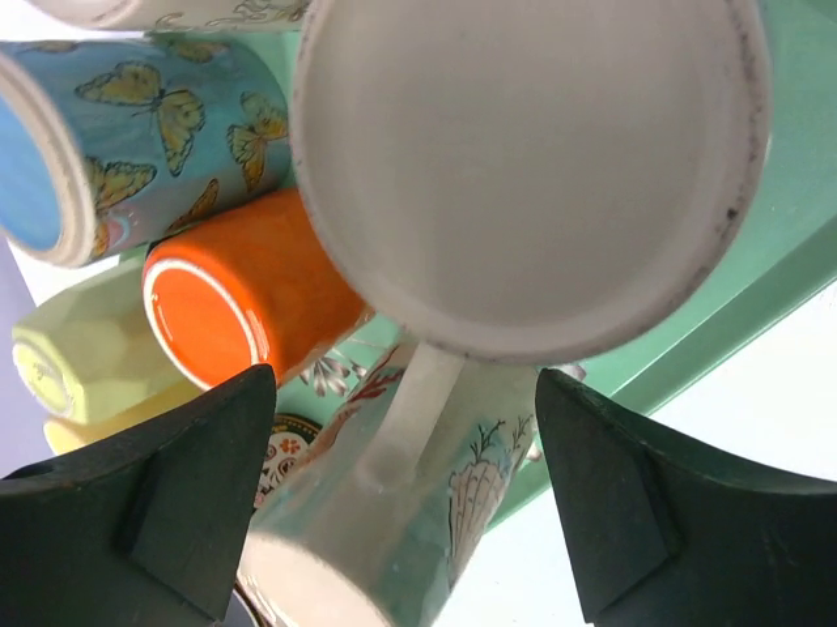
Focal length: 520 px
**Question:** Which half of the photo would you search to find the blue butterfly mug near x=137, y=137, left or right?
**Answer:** Left

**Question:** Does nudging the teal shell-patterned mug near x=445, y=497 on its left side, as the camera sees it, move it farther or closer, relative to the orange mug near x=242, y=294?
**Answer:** Farther

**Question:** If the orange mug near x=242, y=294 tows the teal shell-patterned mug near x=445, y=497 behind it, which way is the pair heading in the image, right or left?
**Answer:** Left

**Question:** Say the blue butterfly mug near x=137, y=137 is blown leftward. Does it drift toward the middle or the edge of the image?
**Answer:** The edge

